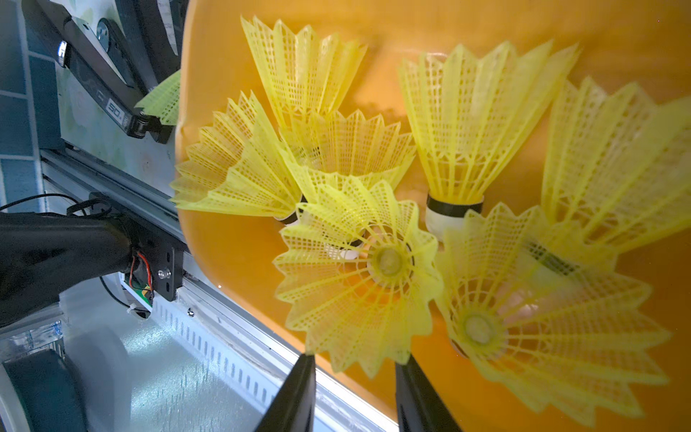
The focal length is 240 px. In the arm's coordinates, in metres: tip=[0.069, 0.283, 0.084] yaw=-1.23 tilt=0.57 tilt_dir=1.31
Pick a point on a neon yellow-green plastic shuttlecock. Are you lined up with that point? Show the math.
Neon yellow-green plastic shuttlecock: pixel (617, 165)
Spot straight below the gripper: (401, 290)
Offset right in the image ~ 0.079 m
Offset up in the image ~ 0.071 m
Image right, in the arm's axes = (cos(yaw), sin(yaw)) = (cos(-1.23), sin(-1.23)) = (0.334, -0.942)
Image up, in the arm's axes = (-sin(yaw), cos(yaw)) = (0.942, 0.334)
Move = offset right * image right + offset up * image up = 0.079 * (0.334, -0.942) + 0.071 * (0.942, 0.334) = (0.093, -0.051) m
Target = tip + move = (0.069, 0.283) + (0.093, -0.051) = (0.162, 0.232) m
Length of the move = sqrt(0.093**2 + (-0.051)**2) = 0.106 m
Lined up (within 0.02 m)? 0.106 >= 0.02, so no
